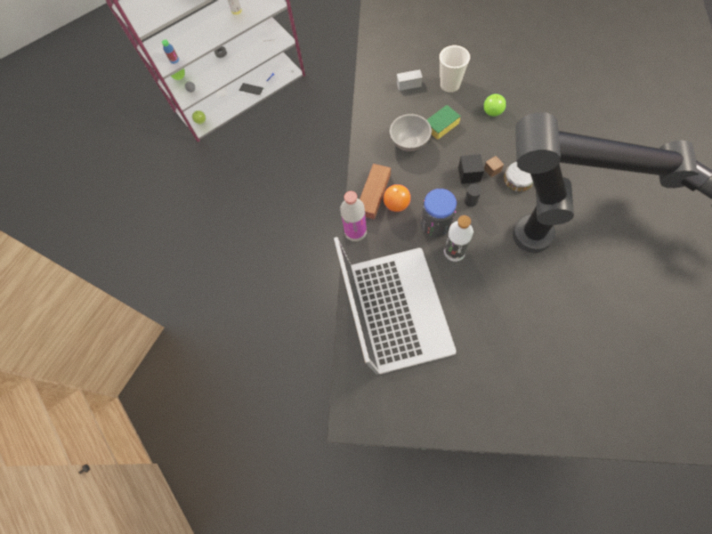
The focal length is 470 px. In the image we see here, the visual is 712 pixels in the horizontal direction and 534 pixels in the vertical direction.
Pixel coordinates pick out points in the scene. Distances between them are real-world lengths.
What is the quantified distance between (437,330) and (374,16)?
1.139 meters

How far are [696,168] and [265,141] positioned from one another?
2032 mm

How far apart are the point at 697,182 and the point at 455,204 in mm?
570

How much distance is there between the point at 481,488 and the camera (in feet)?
6.121

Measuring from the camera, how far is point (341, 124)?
2602 mm

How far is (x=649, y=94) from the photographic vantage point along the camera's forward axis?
1426 mm

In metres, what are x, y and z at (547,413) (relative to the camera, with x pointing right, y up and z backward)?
(0.452, -0.345, -1.097)

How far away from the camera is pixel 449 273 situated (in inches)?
49.04

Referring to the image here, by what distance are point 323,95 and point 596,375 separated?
2145 mm

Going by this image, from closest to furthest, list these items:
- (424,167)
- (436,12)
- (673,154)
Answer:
(673,154) → (424,167) → (436,12)

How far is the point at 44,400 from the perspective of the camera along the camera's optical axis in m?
1.737

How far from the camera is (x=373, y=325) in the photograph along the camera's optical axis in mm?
1192

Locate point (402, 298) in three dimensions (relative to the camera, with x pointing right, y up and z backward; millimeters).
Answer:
(122, -82, -1214)

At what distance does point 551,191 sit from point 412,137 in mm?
530

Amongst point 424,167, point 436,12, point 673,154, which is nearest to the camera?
point 673,154

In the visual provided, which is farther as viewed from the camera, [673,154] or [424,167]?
[424,167]

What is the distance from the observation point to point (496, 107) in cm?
138.5

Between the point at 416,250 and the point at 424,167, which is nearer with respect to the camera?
the point at 416,250

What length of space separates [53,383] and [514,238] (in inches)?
65.55

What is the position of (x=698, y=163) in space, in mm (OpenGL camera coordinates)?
(820, 248, -1116)

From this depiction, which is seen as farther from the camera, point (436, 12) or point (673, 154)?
point (436, 12)

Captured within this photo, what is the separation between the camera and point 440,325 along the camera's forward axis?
1.181 m

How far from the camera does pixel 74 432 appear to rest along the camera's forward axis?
1765 millimetres
